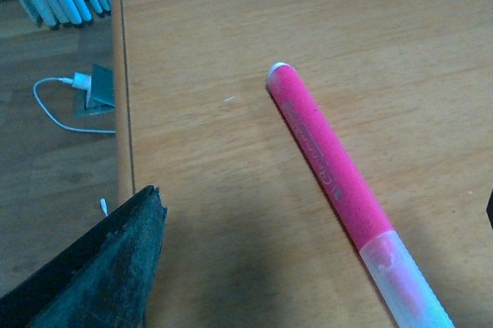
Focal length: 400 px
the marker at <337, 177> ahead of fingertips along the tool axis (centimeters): 4.5
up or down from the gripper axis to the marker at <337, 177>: down
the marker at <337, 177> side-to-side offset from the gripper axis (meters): right: 0.013
